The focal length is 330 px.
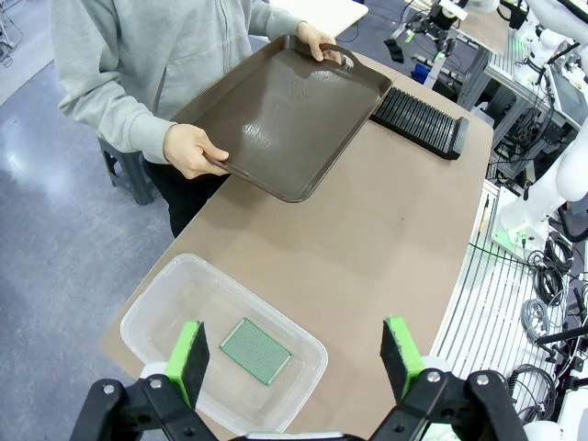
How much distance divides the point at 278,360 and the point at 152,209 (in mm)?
1343

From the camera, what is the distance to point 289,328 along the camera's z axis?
53.6 centimetres

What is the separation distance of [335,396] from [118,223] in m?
1.48

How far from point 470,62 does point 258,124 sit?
3263 millimetres

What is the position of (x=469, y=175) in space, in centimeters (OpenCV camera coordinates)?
(51.7, -14.6, 87.8)

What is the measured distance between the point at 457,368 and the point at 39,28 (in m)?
3.89

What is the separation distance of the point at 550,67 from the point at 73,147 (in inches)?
128.86

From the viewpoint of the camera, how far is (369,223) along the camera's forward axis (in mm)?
759

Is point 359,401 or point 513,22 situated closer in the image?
point 359,401

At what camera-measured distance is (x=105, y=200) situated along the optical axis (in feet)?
5.39

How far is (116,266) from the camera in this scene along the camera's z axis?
149.3 cm

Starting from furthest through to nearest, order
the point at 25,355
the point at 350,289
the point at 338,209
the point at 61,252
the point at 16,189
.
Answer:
the point at 16,189 > the point at 61,252 > the point at 25,355 > the point at 338,209 > the point at 350,289

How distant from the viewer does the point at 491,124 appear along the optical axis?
198.3cm

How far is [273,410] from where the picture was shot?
0.55 m

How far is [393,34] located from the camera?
2754 millimetres

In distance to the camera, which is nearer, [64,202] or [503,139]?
[64,202]

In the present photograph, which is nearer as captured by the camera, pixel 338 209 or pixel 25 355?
pixel 338 209

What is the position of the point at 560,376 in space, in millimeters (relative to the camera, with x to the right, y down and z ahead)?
(905, 516, 774)

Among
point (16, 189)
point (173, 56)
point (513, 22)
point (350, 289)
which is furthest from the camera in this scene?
point (513, 22)

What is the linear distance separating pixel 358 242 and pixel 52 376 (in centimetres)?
155.3

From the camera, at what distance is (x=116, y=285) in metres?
1.45

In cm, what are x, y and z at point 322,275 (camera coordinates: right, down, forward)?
(6.0, 10.6, 68.9)

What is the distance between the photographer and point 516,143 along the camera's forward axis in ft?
6.46
